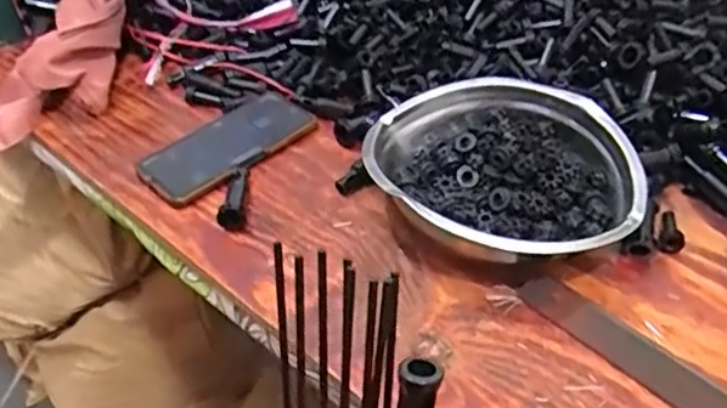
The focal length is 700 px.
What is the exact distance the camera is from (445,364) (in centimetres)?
47.9

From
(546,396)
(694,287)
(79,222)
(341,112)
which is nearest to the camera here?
(546,396)

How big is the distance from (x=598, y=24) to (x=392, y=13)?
0.684ft

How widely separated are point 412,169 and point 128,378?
2.392ft

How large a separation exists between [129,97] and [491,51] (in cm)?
38.8

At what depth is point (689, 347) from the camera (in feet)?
1.569

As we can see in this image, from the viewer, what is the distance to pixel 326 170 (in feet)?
2.121

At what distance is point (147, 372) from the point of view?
1.103m

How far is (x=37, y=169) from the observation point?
1004 mm

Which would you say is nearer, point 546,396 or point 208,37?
point 546,396

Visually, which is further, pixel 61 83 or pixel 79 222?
pixel 79 222

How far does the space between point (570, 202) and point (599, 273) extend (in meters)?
0.060

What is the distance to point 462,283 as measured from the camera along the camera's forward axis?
533 mm

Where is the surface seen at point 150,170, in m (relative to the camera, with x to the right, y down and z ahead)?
(-0.196, -0.031, 0.640)

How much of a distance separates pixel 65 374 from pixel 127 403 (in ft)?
0.367

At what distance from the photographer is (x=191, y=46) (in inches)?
31.25

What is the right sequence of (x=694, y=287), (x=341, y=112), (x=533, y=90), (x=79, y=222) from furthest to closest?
1. (x=79, y=222)
2. (x=341, y=112)
3. (x=533, y=90)
4. (x=694, y=287)

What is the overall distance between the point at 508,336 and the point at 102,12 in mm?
522

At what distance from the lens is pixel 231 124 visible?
68.5 cm

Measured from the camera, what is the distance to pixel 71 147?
0.688 meters

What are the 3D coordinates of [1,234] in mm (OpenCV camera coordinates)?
(-536, 46, 1034)

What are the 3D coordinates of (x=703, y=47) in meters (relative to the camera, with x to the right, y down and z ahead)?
(0.303, -0.139, 0.621)
